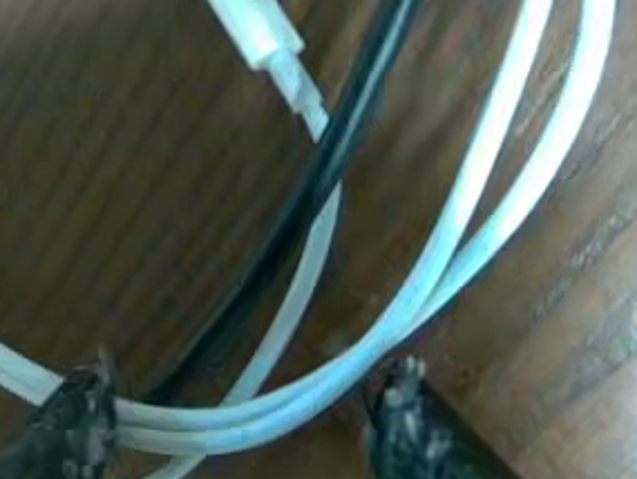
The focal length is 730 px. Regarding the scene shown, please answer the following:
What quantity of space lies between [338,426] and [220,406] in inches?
0.69

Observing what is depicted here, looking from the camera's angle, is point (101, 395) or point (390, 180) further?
point (390, 180)

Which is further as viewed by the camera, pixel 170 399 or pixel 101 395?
pixel 170 399

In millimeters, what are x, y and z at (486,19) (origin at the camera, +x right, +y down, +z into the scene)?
(22, -29, 98)

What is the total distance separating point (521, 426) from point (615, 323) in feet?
0.06

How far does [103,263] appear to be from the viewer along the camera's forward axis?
0.387 feet

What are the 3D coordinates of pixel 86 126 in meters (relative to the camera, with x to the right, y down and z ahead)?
(-0.039, -0.019, 0.116)

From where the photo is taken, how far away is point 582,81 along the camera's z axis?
93 mm

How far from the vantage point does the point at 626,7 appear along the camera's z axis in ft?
0.31

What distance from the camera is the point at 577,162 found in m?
0.10

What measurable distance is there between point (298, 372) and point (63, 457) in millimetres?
46

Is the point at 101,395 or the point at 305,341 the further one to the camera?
the point at 305,341

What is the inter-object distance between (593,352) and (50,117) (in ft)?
0.29

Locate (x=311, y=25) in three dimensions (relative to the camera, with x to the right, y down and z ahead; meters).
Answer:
(-0.001, -0.031, 0.104)

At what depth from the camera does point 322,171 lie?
98 mm

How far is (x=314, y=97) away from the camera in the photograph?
102mm

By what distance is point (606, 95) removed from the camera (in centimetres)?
9.5

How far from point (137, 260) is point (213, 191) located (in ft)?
0.06

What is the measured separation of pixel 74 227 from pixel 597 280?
8.0 centimetres

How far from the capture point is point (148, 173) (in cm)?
11.4

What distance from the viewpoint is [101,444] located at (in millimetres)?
72
